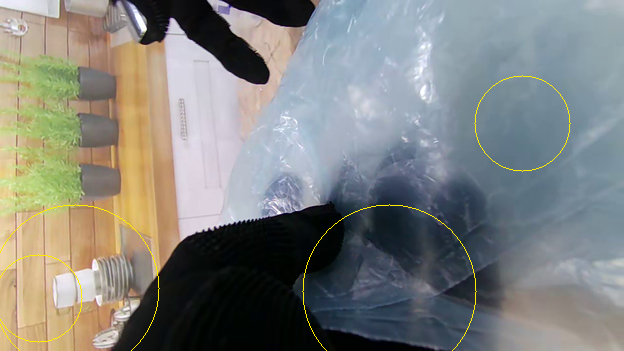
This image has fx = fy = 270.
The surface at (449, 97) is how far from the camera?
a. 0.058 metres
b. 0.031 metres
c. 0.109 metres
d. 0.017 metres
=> c
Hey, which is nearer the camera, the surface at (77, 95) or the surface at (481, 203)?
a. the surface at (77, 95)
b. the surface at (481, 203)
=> b
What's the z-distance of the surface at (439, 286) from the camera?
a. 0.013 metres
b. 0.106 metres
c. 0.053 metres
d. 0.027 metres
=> b
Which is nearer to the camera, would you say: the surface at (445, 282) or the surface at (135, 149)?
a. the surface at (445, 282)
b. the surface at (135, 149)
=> a
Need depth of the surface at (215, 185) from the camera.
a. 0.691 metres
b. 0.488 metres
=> b
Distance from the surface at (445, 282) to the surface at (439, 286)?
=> 0.003 metres
